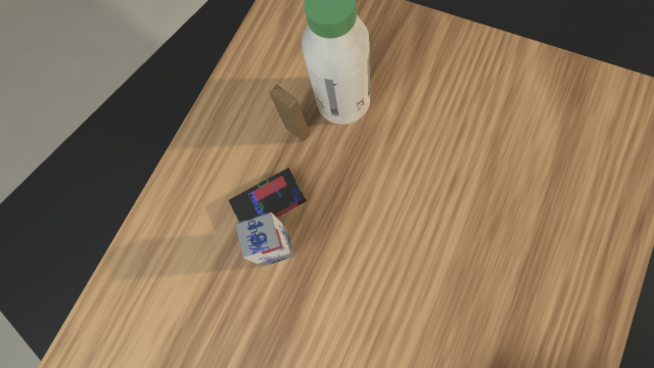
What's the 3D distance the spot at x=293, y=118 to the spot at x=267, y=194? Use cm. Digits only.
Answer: 6.3
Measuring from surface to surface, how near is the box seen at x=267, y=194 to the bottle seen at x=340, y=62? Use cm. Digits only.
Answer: 5.3
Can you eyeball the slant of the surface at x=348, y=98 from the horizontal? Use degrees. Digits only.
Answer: 90
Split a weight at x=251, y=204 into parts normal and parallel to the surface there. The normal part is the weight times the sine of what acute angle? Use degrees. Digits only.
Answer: 90
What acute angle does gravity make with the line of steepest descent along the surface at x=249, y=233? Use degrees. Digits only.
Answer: 90
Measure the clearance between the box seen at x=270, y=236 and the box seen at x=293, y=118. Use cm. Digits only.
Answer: 7.2
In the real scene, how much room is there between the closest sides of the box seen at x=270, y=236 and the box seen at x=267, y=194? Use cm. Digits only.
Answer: 0.6
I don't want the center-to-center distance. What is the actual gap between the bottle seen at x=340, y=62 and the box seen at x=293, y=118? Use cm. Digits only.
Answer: 1.9
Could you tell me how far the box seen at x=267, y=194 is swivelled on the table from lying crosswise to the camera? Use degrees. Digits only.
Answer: 28
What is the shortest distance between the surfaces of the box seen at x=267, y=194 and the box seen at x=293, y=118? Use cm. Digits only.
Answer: 2.7
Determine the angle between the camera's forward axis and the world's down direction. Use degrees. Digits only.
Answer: 18
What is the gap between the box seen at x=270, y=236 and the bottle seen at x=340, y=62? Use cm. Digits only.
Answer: 9.4
